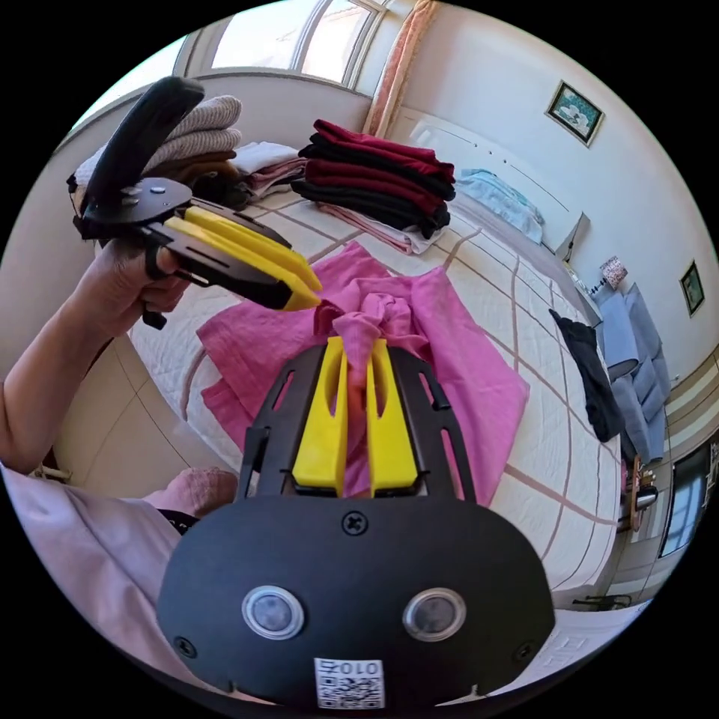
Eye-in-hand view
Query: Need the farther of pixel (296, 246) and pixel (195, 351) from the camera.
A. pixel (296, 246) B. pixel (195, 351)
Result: A.
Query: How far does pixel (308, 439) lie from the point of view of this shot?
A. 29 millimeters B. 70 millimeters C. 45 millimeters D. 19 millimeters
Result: B.
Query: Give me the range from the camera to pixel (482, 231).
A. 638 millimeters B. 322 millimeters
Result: A.
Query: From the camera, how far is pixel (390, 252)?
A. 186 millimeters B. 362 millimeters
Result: B.
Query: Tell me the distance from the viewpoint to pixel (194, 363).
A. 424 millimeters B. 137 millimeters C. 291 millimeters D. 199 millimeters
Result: D.
